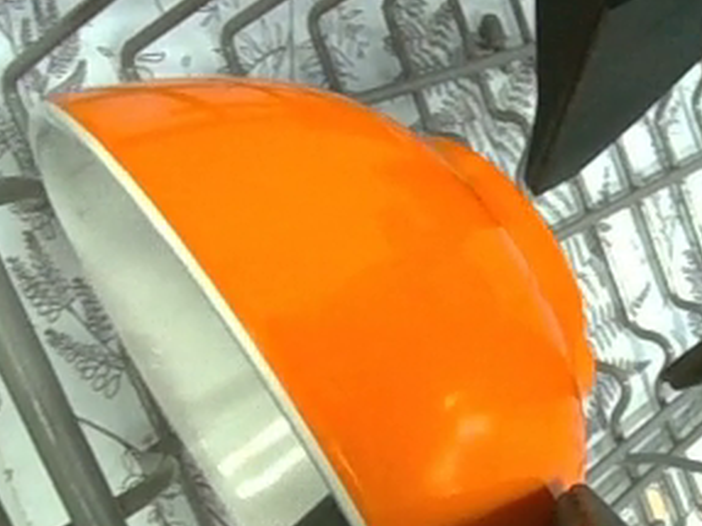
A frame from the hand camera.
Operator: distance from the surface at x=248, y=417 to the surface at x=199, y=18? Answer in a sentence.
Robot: The segment joining the surface at x=248, y=417 and the surface at x=199, y=18 has a length of 11.0 cm.
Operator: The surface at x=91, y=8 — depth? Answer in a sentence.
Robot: In camera coordinates, the surface at x=91, y=8 has a depth of 20.0 cm.
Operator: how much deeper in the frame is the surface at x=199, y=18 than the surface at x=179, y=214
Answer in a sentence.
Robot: Along the optical axis, the surface at x=199, y=18 is offset behind the surface at x=179, y=214 by 14.5 cm.
